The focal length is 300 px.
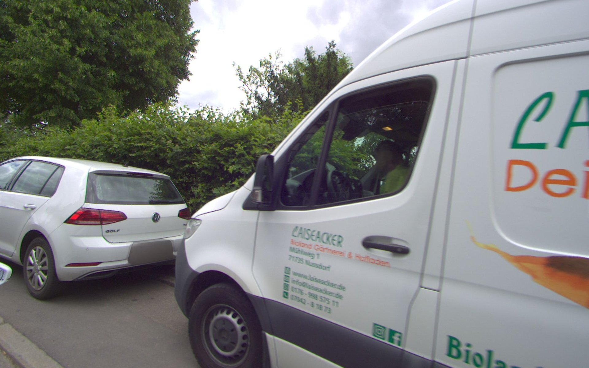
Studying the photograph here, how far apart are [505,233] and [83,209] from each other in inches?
140

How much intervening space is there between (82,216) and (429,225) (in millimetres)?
3191

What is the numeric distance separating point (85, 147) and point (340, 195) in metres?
6.48

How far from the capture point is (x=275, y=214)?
1.96 meters

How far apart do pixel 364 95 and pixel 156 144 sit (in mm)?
4405

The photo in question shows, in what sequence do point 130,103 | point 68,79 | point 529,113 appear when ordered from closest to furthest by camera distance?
point 529,113, point 68,79, point 130,103

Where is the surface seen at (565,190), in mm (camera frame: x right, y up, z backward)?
(959, 5, -1078)

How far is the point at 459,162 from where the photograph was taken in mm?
1316

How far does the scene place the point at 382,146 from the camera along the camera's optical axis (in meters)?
1.99

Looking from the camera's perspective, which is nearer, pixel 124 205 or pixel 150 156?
pixel 124 205

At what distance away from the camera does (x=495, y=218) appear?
1.18m

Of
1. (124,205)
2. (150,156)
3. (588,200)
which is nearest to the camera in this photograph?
(588,200)

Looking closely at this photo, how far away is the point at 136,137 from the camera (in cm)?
549

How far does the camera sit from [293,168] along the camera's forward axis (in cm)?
205

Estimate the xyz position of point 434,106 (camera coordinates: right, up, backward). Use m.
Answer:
(0.59, 0.35, -1.29)

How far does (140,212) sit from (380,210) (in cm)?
295

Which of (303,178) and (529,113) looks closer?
(529,113)

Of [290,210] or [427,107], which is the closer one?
[427,107]

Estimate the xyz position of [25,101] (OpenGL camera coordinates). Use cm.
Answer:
(-1222, 393, -1368)

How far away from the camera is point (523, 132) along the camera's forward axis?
4.24ft

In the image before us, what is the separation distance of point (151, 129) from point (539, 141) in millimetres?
5498

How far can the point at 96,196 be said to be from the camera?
3316 millimetres

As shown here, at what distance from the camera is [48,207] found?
319cm
